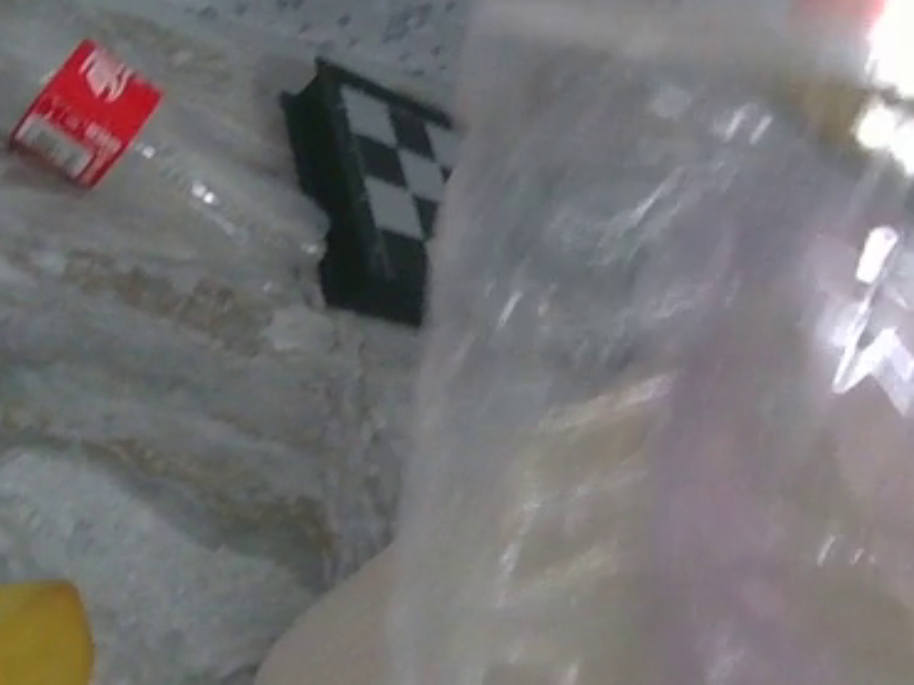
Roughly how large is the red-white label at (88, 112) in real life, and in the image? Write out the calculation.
Physical span ≈ 6.2 cm
Edges: (50, 165), (125, 64)
Apparent span = √((125 - 50)² + (165 - 64)²) = 126 px
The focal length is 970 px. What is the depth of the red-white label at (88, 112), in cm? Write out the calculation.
Depth = focal length × physical span / apparent span = 970 × 6.2 / 126 = 47.7 cm
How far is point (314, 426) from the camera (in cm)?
53.3
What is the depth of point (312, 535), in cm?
49.0
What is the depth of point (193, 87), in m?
0.62
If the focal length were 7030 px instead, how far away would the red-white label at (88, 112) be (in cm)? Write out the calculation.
Depth = focal length × physical span / apparent span = 7030 × 6.2 / 126 = 345.9 cm
